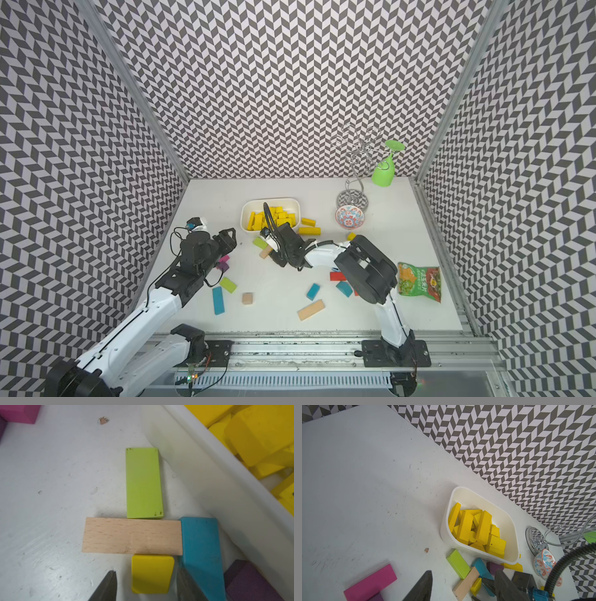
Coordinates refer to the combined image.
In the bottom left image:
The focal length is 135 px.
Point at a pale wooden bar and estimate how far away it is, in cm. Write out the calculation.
Pixel: (131, 536)
Opposite edges: (83, 534), (182, 538)
Apparent size = √((182 - 83)² + (538 - 534)²) = 99 px
Actual size ≈ 7.1 cm
Depth = focal length × actual size / apparent size = 135 × 7.1 / 99 = 9.7 cm
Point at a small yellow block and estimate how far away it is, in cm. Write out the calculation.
Pixel: (152, 574)
Opposite edges: (132, 574), (171, 575)
Apparent size = √((171 - 132)² + (575 - 574)²) = 39 px
Actual size ≈ 2.7 cm
Depth = focal length × actual size / apparent size = 135 × 2.7 / 39 = 9.3 cm
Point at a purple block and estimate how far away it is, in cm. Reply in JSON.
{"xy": [253, 589], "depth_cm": 9.1}
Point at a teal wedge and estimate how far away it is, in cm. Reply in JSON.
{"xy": [201, 546], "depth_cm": 9.6}
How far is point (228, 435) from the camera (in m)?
0.098
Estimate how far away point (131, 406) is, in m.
0.154
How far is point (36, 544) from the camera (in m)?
0.113
